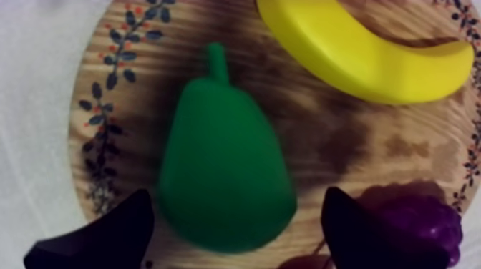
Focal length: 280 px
Question: gripper aperture needed for the pear?
(A) 6 cm
(B) 8 cm
(C) 4 cm
Answer: A

Question: Taking depth into account, what's the distance between the pear @ column 227, row 204 and the banana @ column 389, row 73?
(A) 2 cm
(B) 9 cm
(C) 1 cm
(D) 4 cm
Answer: B

